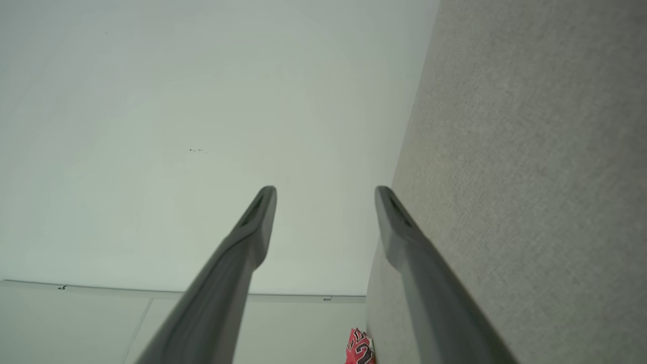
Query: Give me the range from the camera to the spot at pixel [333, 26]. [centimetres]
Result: 50.4 centimetres
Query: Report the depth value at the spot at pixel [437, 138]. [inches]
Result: 11.3 inches
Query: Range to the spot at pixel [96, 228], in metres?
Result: 0.901 metres
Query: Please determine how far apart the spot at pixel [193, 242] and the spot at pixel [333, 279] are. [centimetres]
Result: 57.9 centimetres
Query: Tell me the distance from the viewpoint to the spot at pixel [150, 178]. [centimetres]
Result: 74.8 centimetres
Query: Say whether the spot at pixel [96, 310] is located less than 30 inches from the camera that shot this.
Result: no
